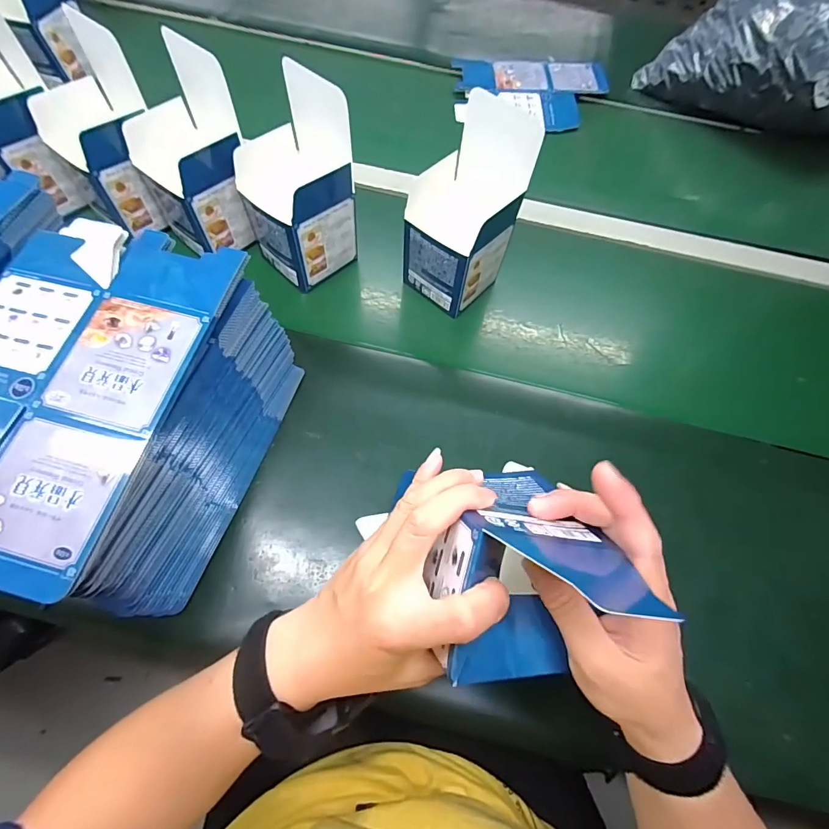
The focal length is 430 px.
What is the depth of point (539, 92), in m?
0.66
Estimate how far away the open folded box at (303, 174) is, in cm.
43.7
